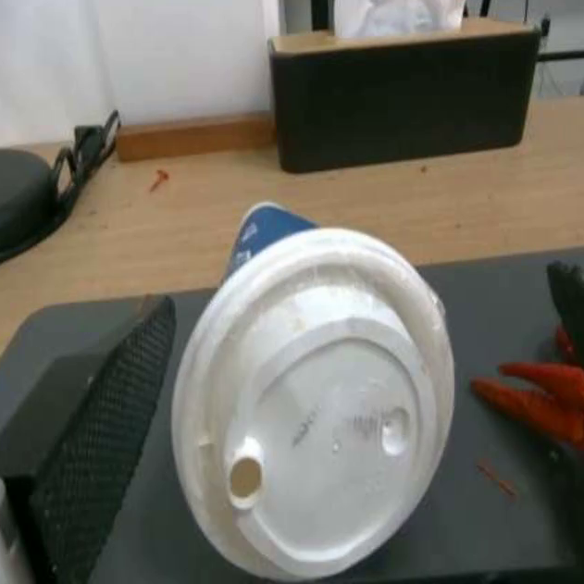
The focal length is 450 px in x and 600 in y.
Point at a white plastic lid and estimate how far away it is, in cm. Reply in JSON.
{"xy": [315, 398], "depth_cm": 12.4}
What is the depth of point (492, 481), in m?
0.179
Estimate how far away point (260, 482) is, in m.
0.123
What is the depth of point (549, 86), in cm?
258.1
